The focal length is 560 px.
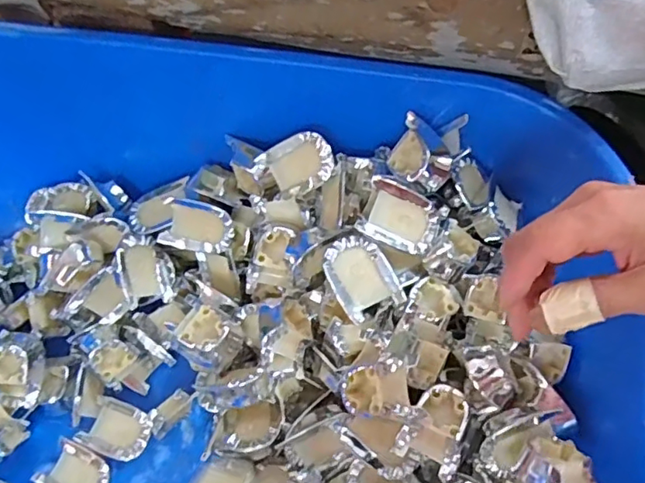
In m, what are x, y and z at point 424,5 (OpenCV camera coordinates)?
(0.063, -0.145, 0.345)

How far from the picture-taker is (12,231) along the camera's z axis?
1.675ft

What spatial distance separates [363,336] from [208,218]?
15.1cm

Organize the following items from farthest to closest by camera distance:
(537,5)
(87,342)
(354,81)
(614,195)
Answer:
(87,342) > (354,81) > (537,5) > (614,195)

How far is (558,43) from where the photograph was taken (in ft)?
1.026

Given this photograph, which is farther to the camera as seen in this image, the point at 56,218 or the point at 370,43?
the point at 56,218

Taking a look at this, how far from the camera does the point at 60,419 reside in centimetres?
47.0

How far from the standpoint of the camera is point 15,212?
0.510 metres

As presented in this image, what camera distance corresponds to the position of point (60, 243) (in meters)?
0.462

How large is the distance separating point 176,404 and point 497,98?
1.064 feet

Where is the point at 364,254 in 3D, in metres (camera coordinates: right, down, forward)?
(0.027, 0.009, 0.360)

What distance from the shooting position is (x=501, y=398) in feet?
1.147

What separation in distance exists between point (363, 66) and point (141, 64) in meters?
0.158

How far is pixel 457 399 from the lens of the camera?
335 millimetres

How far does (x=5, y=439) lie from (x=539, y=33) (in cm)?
46.8

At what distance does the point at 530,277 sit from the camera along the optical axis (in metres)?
0.256

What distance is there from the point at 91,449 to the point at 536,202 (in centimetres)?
38.9

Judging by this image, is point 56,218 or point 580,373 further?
point 56,218

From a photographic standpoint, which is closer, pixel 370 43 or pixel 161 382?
pixel 370 43

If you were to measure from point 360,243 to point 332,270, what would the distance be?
0.088 ft

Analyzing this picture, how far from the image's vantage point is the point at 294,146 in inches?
15.73

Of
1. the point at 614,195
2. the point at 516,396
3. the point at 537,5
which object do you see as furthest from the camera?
the point at 516,396

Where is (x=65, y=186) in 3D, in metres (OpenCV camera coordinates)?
(-0.210, -0.045, 0.467)
